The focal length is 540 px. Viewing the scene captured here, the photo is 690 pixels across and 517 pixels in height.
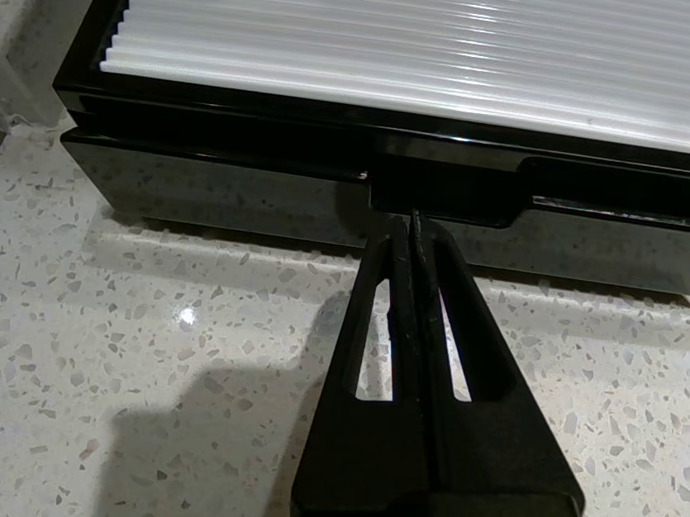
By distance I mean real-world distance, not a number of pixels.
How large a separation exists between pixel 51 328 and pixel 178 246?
4.9 centimetres

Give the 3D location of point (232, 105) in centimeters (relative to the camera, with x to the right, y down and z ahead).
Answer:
(-2.9, -3.9, 13.9)

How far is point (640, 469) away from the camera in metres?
0.168

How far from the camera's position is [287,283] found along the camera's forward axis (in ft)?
0.626

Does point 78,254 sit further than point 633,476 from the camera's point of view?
Yes

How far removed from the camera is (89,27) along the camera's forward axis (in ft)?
0.481

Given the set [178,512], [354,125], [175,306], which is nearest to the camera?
[354,125]

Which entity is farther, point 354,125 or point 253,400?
point 253,400

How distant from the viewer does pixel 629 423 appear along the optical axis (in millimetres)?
174

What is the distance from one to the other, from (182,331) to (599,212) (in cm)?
13.6

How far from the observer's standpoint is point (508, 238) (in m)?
0.163

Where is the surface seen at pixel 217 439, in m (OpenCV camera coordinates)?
(-0.040, 0.057, 0.168)

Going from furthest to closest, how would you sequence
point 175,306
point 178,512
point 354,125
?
1. point 175,306
2. point 178,512
3. point 354,125

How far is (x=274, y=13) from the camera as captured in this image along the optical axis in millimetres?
152

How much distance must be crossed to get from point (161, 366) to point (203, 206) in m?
0.054

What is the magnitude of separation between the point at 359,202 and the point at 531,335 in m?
0.080

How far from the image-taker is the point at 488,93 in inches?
5.63

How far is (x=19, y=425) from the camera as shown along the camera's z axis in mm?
167

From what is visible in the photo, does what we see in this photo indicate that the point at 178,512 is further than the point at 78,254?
No

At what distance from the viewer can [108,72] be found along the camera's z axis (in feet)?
0.468

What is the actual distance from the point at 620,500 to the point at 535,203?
0.325ft

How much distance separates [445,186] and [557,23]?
0.194 feet

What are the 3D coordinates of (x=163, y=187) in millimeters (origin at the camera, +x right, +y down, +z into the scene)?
(-55, -21, 164)
